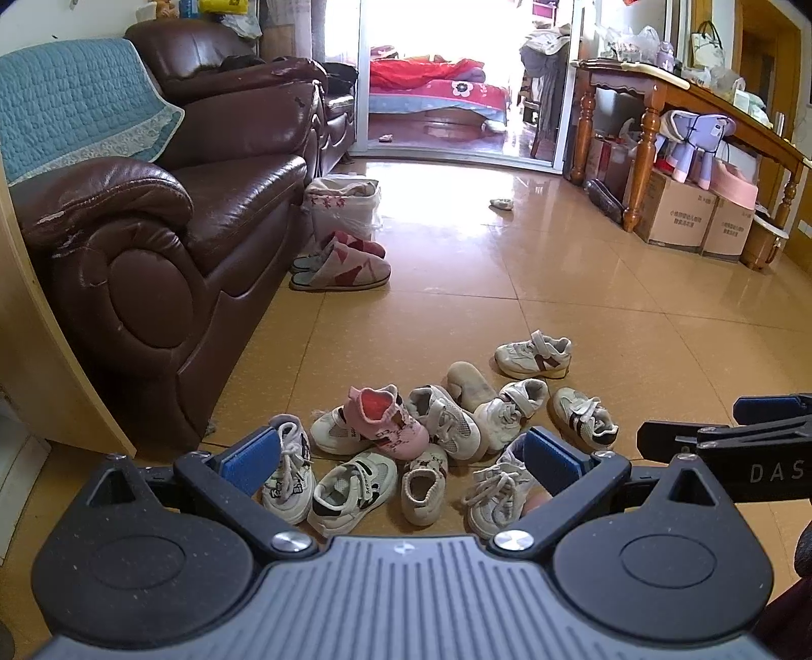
Query: What's the camera's distance to the white sneaker seen at (356,487)?
(A) 151 mm (B) 267 mm (C) 472 mm (D) 86 mm
Result: (C)
Query: Say the depth of the pink shoe seen at (379,416).
(A) 323 mm (B) 845 mm (C) 523 mm
Result: (C)
Query: Now find how far the white sneaker seen at (356,487) is from the pink shoe seen at (379,416).
(A) 70 mm (B) 105 mm
Result: (B)
Query: I'd like to know the width of the pink shoe seen at (379,416).
(A) 34 mm (B) 16 mm (C) 71 mm
Result: (C)
